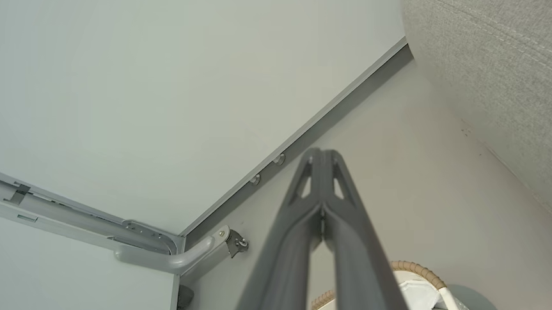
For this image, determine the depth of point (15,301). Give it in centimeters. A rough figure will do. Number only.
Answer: 60
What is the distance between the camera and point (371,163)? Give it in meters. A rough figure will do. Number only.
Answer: 0.63
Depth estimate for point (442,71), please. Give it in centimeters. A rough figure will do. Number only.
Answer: 29
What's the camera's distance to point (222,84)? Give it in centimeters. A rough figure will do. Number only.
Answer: 65
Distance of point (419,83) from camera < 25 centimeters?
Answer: no
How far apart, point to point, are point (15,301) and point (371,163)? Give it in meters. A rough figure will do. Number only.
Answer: 0.69
